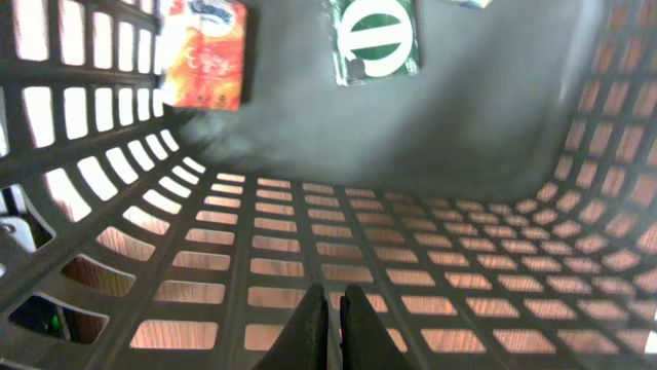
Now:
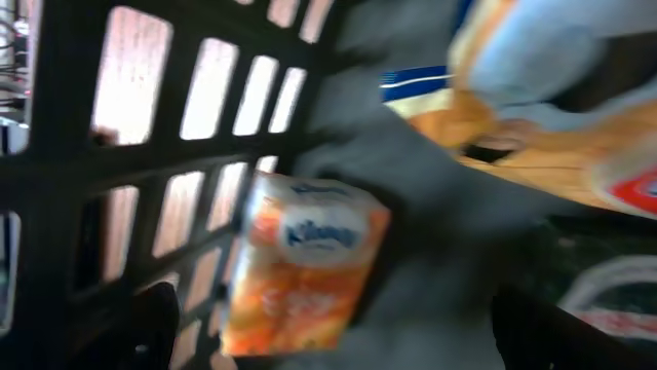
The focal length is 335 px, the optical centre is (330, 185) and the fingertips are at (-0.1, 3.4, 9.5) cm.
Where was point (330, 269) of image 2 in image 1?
[220, 38]
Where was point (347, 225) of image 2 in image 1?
[223, 7]
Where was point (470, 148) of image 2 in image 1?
out of view
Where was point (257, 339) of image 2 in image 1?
[189, 87]
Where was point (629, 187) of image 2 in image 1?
out of view
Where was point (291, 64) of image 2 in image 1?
out of view
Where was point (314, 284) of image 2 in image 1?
[213, 48]
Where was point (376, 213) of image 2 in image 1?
[237, 5]
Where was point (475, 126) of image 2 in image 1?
out of view
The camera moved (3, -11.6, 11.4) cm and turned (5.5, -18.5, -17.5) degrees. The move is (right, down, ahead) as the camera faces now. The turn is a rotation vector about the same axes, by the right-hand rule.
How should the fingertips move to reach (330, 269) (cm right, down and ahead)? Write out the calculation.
Match in image 1: (220, 38)
Lens distortion: small
Corrected for the turn = (220, 38) rotated by (-5.5, 18.5, 17.5) degrees = (373, 70)
Disparity in y = 70 - 269 = -199 px
Pixels from centre = 70 - 185 = -115 px
Depth = (focal length * move down - pixels from centre * move ahead) / disparity = (335 * (-11.6) - (-115) * 11.4) / (-199) = (-3886 - (-1311)) / (-199) = -2575 / (-199) = 12.9 cm
Right of the camera = (x - centre x) * depth / focal length = (330 - 330) * 12.9 / 335 = 0.0 cm
Down from the camera = (y - centre y) * depth / focal length = (269 - 185) * 12.9 / 335 = 3.2 cm
Offset = (right, down, depth) - fingertips = (0.0, 3.2, 12.9) - (-0.1, 3.4, 9.5) = (0.1, -0.2, 3.4) cm
Would closing now pinch that exact spot? no
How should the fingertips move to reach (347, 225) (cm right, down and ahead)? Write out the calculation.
Match in image 1: (223, 7)
Lens distortion: small
Corrected for the turn = (223, 7) rotated by (-5.5, 18.5, 17.5) degrees = (384, 44)
Disparity in y = 44 - 225 = -181 px
Pixels from centre = 44 - 185 = -141 px
Depth = (focal length * move down - pixels from centre * move ahead) / disparity = (335 * (-11.6) - (-141) * 11.4) / (-181) = (-3886 - (-1607.4)) / (-181) = -2278.6 / (-181) = 12.6 cm
Right of the camera = (x - centre x) * depth / focal length = (347 - 330) * 12.6 / 335 = 0.6 cm
Down from the camera = (y - centre y) * depth / focal length = (225 - 185) * 12.6 / 335 = 1.5 cm
Offset = (right, down, depth) - fingertips = (0.6, 1.5, 12.6) - (-0.1, 3.4, 9.5) = (0.7, -1.9, 3.1) cm
Would closing now pinch that exact spot? no
